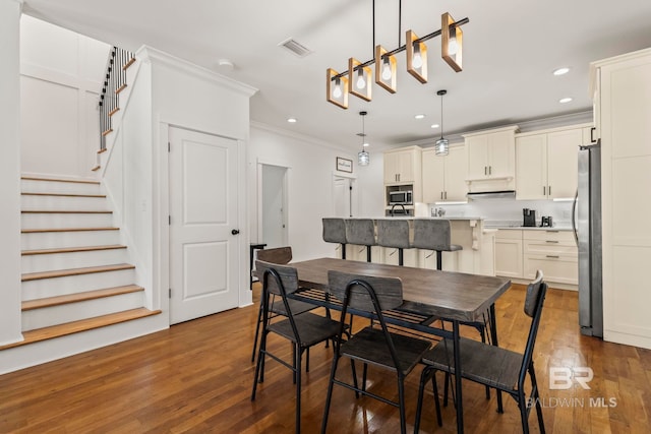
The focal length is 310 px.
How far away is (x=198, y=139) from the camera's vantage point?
346cm

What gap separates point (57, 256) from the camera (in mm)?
3064

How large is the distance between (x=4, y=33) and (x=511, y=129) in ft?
20.2

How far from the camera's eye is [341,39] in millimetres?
2811

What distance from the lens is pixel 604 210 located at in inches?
109

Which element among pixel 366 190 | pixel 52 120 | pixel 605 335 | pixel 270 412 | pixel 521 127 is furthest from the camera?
pixel 366 190

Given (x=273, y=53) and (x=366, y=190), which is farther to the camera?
(x=366, y=190)

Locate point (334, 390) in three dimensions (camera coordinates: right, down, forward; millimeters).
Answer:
(57, 1147, 2035)

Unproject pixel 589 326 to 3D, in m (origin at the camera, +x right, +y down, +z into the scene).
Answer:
(2.47, 1.03, 2.89)

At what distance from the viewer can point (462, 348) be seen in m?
1.63

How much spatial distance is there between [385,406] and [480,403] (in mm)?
585

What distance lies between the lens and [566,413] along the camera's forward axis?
1.77 meters

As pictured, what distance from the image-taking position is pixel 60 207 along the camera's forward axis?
3658 mm

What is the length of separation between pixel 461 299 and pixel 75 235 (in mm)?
3805

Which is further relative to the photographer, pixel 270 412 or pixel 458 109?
pixel 458 109

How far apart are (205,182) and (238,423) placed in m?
2.53

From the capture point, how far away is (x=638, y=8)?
2.43 meters

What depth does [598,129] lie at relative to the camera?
2814mm

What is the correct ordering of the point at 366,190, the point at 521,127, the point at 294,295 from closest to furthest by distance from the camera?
the point at 294,295, the point at 521,127, the point at 366,190

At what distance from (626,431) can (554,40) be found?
3.07 metres

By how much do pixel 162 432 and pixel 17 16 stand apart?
3195 millimetres

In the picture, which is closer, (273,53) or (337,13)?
(337,13)

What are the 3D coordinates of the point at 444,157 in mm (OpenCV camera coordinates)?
(2273, -1151, 5922)
